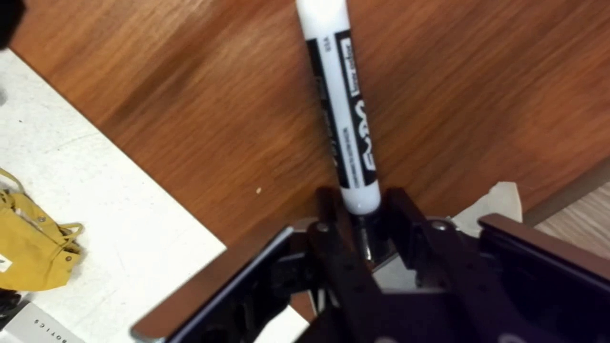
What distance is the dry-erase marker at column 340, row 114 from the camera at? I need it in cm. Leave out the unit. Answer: 13.8
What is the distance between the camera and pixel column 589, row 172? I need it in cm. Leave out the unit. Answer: 16.3
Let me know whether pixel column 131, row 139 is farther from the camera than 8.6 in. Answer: no
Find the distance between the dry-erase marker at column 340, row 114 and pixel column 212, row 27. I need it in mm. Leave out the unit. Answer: 64
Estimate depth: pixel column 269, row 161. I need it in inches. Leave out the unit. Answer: 6.5
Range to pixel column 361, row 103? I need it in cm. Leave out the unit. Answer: 14.0
